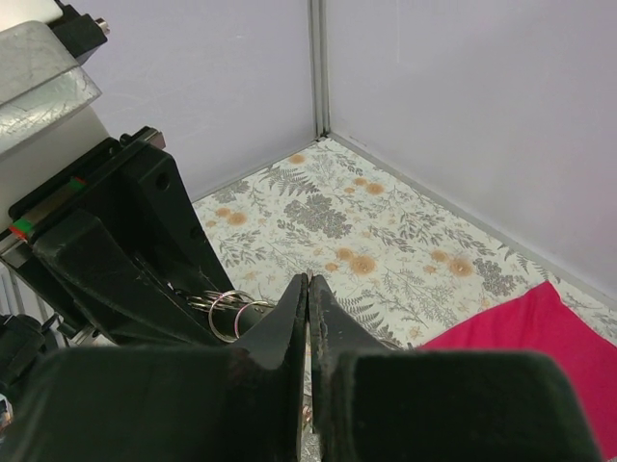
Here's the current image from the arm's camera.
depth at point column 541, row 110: 56.4 centimetres
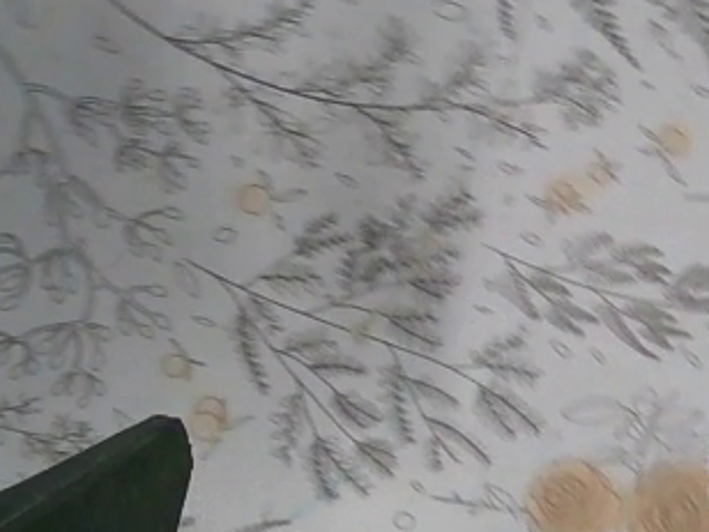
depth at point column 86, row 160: 26.8 centimetres
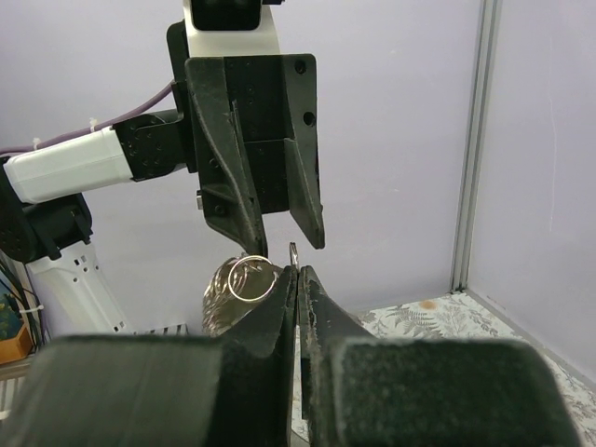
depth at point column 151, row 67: 67.5 centimetres
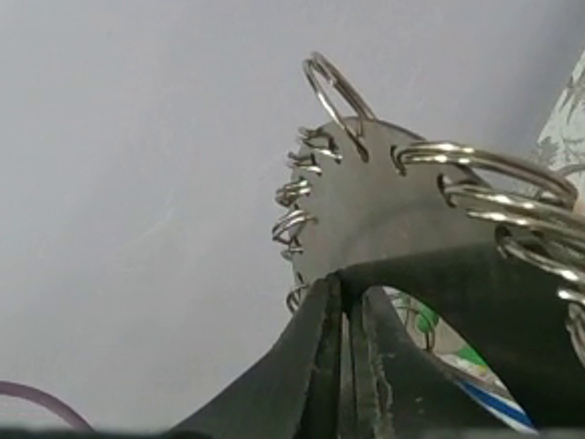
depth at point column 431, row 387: 9.1 centimetres
